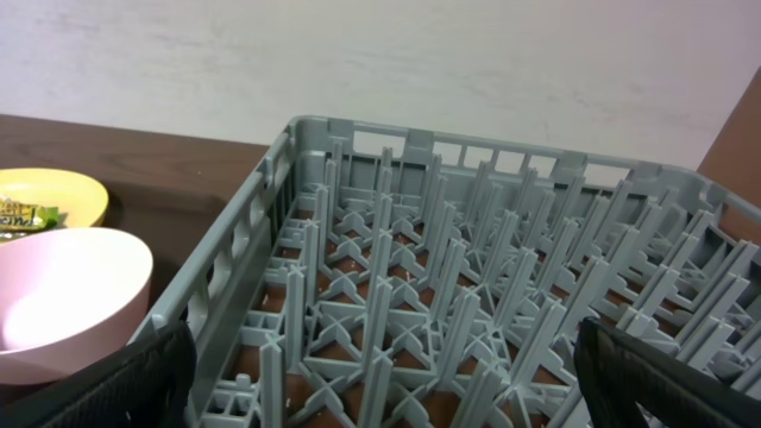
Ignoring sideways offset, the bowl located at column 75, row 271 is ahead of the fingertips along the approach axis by 17.4 centimeters.
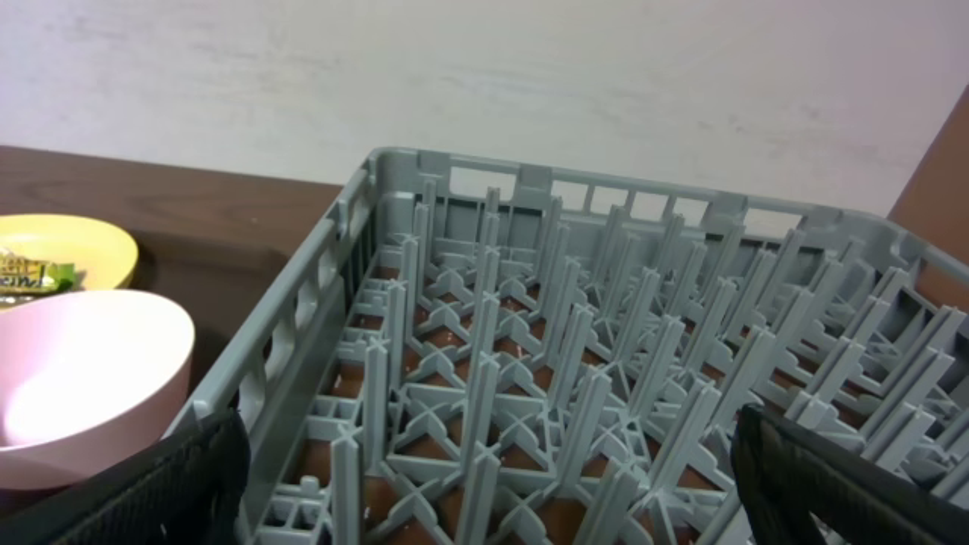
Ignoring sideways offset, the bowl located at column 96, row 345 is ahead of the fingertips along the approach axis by 17.4 centimeters.
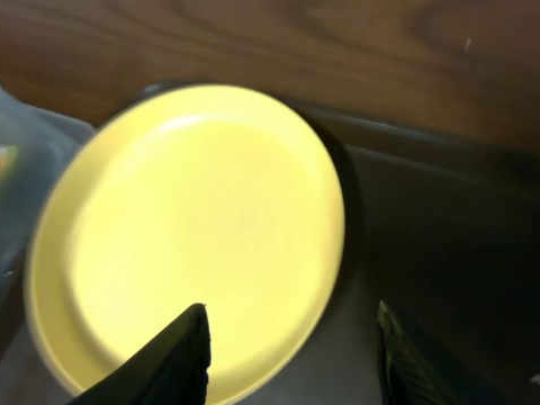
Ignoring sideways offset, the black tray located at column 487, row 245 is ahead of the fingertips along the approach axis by 8.0 centimeters.
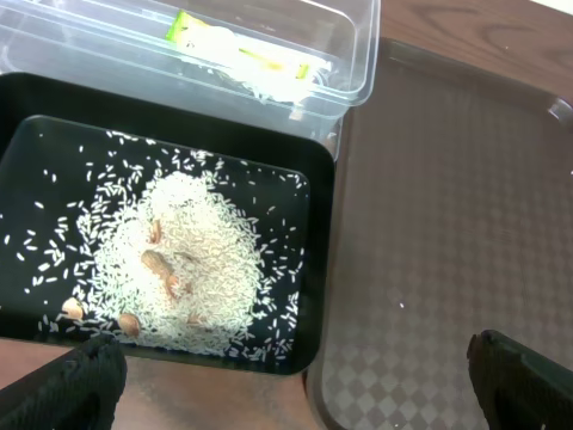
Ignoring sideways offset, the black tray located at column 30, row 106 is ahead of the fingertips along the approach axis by 24.6 centimeters.
